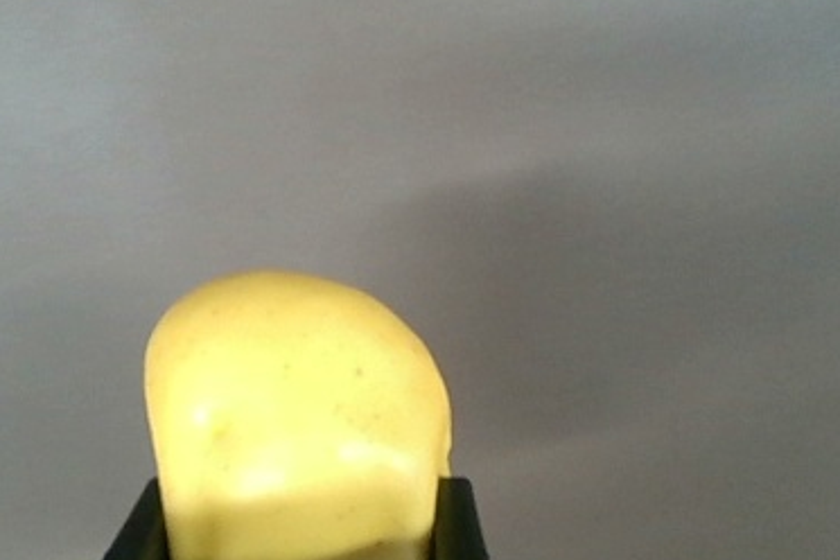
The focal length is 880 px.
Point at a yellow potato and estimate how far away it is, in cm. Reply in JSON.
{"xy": [299, 414], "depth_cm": 14.3}
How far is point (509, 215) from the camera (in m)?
0.300
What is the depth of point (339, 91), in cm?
29.3
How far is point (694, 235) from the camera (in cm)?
30.1
